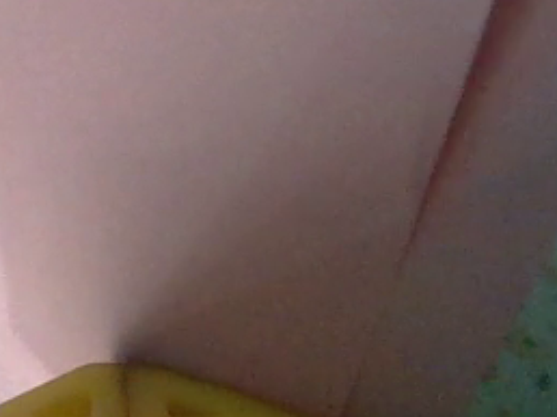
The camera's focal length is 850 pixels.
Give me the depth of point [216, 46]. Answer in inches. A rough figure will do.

About 3 inches from the camera.

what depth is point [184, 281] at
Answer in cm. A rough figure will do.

Approximately 8 centimetres.

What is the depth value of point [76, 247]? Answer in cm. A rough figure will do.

About 9 centimetres from the camera.

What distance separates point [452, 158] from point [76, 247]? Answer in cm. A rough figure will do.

Roughly 4 centimetres in a straight line.

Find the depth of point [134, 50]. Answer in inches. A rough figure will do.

About 3 inches.

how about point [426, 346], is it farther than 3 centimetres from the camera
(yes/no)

Yes

